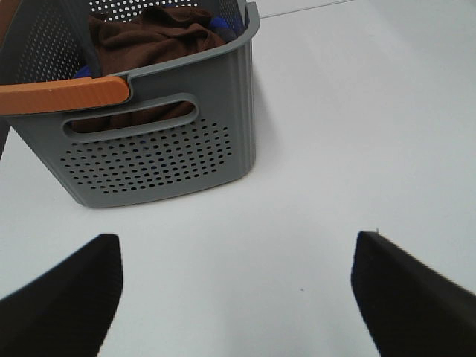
Distance from the claw tips to the orange handle at (x=63, y=94) is estimated at 0.237 m.
The end effector points straight at the dark brown towel at (x=152, y=41) after shifting 0.098 m left and 0.050 m up.
To center on the grey perforated basket at (x=164, y=159), the arm must translate left.
The along-axis distance from the fingertips to the dark brown towel at (x=152, y=41) works out to 0.380 m.
